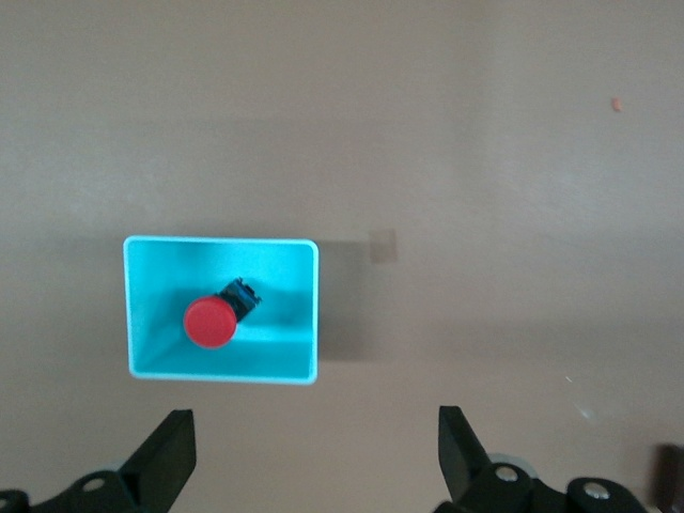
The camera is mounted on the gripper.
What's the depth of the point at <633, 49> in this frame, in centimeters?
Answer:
I'd estimate 33.8 centimeters.
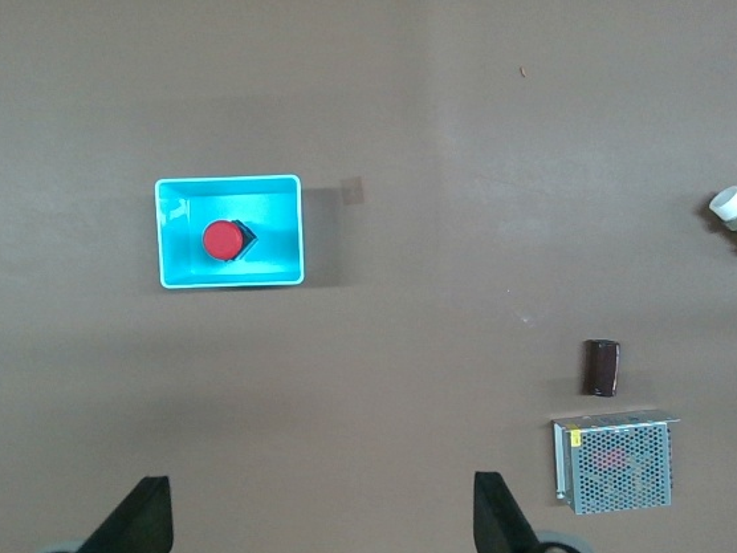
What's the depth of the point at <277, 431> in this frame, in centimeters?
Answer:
I'd estimate 59.1 centimeters.
